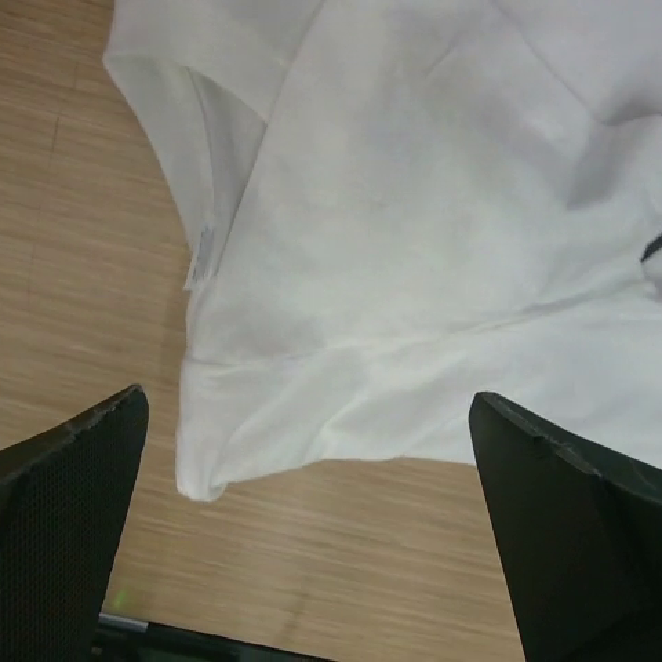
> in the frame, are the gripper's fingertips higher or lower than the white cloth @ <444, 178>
In the frame, the gripper's fingertips appear lower than the white cloth @ <444, 178>.
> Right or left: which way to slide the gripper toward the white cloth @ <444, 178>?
Right, no doubt.
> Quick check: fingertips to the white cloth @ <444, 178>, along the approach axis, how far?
Roughly 125 mm ahead of the tips.
